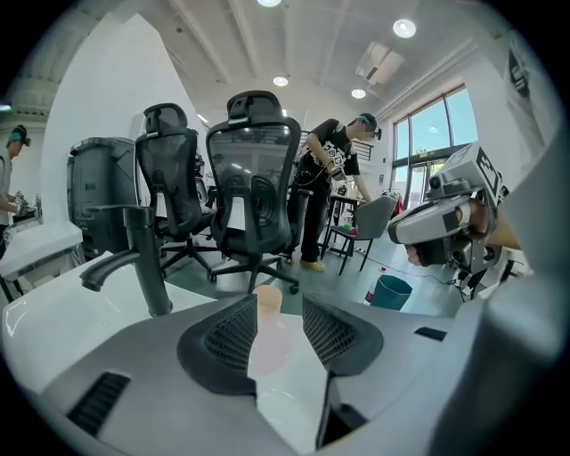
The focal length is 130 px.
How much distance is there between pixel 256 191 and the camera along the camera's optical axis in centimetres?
66.1

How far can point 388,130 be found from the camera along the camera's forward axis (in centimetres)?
384.9

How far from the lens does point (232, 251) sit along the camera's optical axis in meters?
0.70

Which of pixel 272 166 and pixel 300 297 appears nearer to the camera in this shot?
pixel 272 166

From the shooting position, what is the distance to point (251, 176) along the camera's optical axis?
62.9 cm

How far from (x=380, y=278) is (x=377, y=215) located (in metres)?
0.54

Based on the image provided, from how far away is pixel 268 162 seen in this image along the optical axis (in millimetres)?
575

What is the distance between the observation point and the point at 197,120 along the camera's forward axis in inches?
98.35

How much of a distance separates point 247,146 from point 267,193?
0.24 metres

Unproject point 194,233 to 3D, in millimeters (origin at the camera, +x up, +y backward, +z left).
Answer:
(-42, -845, 619)

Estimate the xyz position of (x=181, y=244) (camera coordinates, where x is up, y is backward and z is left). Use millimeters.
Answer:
(-163, -1128, 993)

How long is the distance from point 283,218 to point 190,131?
0.67 meters

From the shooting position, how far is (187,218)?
77.6 cm

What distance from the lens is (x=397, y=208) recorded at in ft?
11.75

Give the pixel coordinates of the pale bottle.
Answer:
(266, 343)

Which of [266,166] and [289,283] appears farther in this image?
[289,283]

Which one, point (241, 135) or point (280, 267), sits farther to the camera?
point (280, 267)

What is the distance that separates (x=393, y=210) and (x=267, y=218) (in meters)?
1.10
